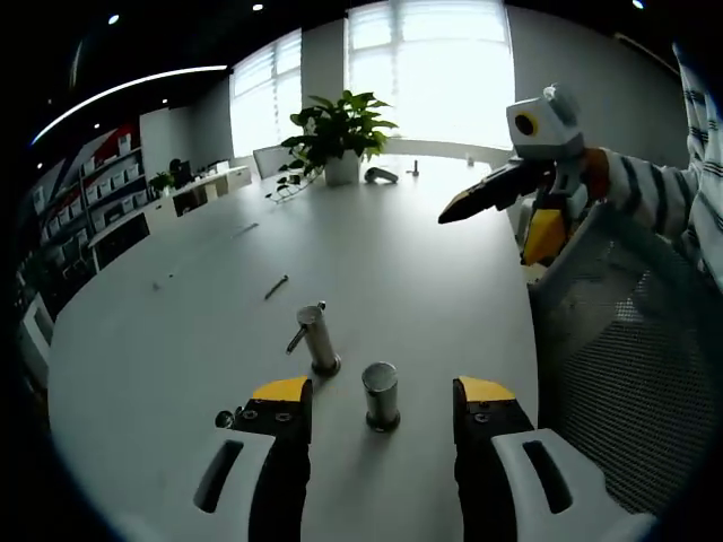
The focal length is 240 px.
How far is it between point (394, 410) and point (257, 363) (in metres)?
0.142

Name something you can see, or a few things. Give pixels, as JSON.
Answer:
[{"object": "mesh chair", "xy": [611, 339]}]

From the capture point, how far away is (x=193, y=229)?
55.5 cm

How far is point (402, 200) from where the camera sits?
2.030 ft

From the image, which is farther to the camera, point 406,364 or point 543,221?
point 406,364

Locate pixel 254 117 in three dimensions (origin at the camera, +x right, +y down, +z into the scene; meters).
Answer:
(-1.929, -2.470, 2.754)

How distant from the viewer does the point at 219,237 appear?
0.475 m

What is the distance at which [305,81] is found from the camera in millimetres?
2111

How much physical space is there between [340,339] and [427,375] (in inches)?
3.59

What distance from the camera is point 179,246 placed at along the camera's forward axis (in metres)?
0.460

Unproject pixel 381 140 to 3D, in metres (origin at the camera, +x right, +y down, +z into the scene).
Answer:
(0.009, -0.508, 0.793)

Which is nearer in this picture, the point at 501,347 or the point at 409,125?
the point at 501,347

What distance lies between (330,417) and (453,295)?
19.7 centimetres

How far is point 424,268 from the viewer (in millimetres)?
334

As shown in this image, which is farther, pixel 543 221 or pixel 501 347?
pixel 501 347

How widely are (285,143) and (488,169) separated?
1.148 meters

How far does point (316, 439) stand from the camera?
144 mm

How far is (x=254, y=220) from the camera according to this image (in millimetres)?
544
